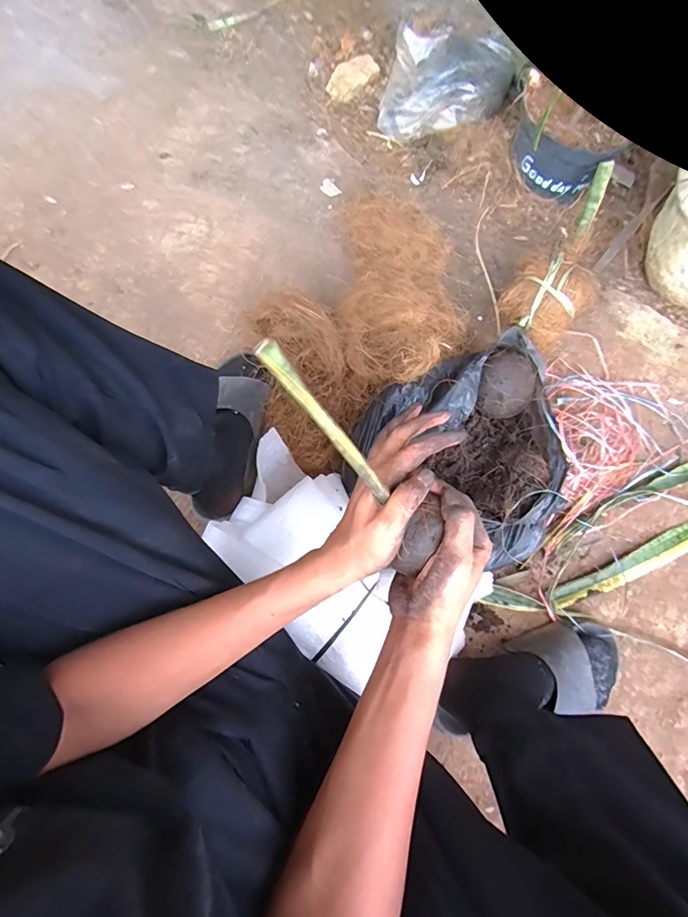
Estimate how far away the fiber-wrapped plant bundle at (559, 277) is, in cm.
61.9
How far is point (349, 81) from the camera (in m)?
0.747
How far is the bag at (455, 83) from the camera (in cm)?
70.0
